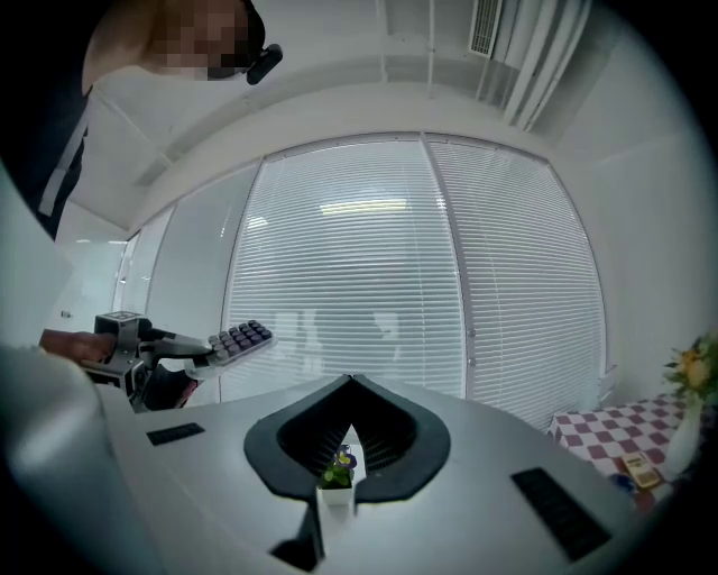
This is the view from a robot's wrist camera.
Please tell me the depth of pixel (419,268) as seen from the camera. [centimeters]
around 62.5 centimeters
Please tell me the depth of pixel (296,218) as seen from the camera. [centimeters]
around 75.0 centimeters
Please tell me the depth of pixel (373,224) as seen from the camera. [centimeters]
around 68.9 centimeters
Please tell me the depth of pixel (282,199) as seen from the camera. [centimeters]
around 79.2 centimeters
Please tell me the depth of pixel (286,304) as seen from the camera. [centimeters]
around 66.7 centimeters
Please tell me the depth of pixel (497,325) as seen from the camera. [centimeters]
around 53.9 centimeters
